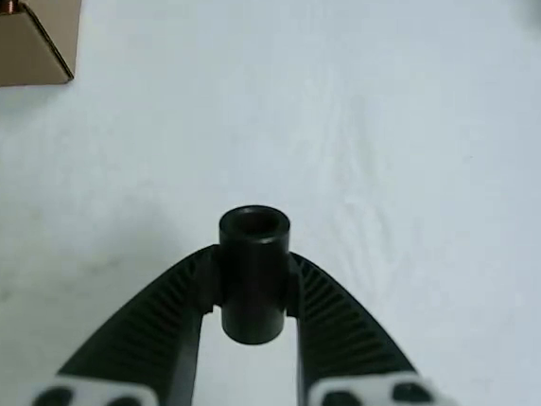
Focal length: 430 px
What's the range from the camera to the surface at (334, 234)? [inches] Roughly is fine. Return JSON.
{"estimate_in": 8}

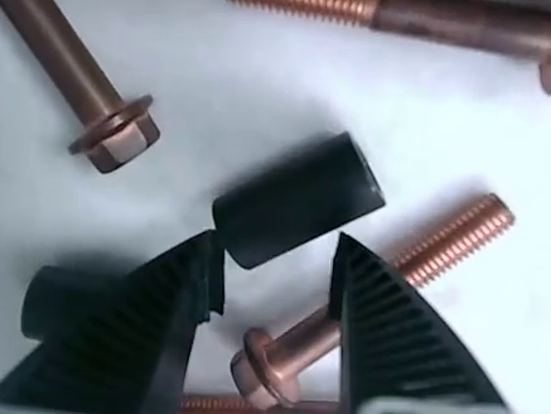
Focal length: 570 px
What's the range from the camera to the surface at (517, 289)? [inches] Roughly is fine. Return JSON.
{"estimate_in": 6}

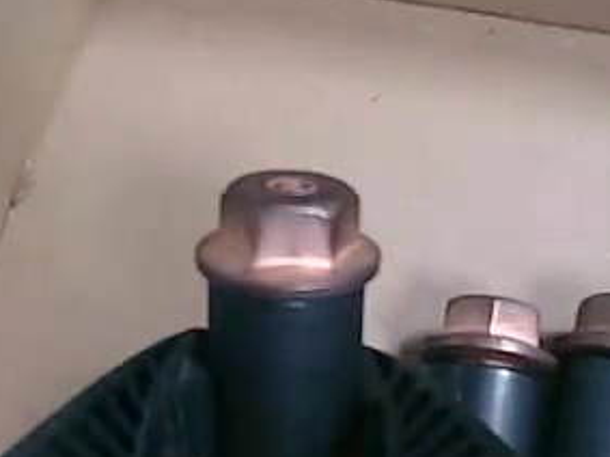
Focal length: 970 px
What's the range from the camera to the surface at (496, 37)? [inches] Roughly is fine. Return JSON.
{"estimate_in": 7}

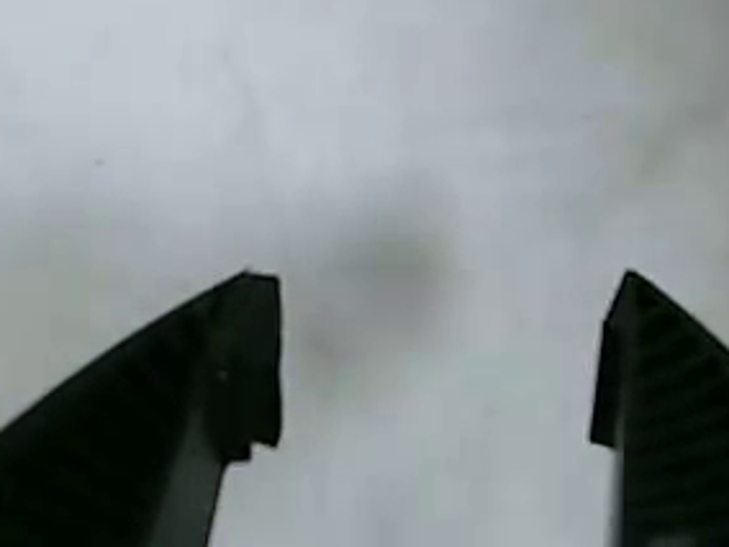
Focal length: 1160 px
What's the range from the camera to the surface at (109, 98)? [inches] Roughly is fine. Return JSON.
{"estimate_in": 6}

